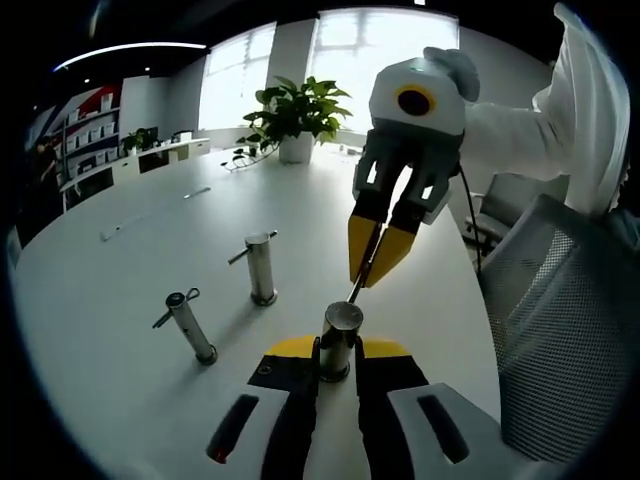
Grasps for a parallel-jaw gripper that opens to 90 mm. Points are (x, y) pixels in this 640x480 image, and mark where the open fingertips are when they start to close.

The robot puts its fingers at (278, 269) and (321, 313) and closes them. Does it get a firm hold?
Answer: No

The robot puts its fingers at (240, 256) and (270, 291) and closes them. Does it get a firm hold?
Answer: Yes

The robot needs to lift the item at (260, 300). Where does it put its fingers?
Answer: [[220, 303], [276, 251]]

